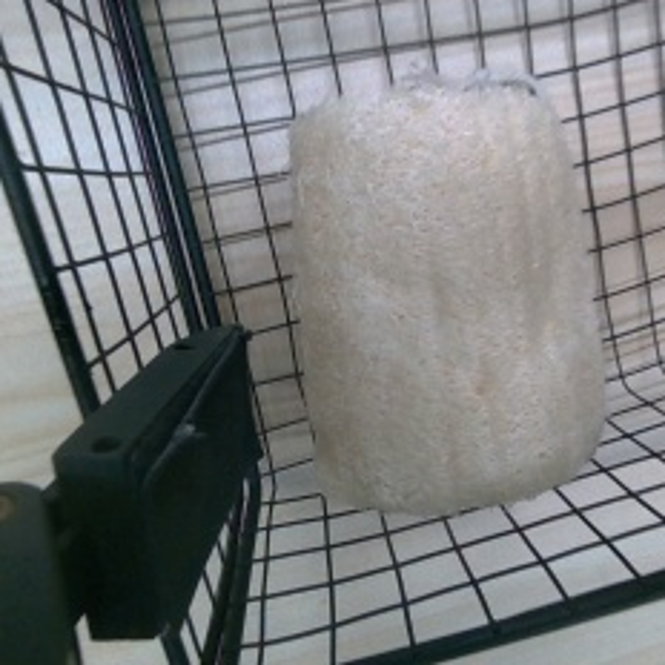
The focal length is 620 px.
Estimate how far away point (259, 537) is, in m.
0.18
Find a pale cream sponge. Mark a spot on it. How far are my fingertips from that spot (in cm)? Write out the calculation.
Where the fingertips would meet: at (471, 362), depth ≈ 11.4 cm
Pale cream sponge: at (448, 285), depth ≈ 11.0 cm
Forward = object depth - fingertip depth = 11.0 - 11.4 = -0.4 cm
Right of the fingertips ≈ -0.4 cm
Down from the fingertips ≈ -1.4 cm
Total distance = √(forward² + right² + down²) = √((-0.4)² + (-0.4)² + (-1.4)²) = 1.5 cm
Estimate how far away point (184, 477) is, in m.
0.07
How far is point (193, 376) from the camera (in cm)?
8.1
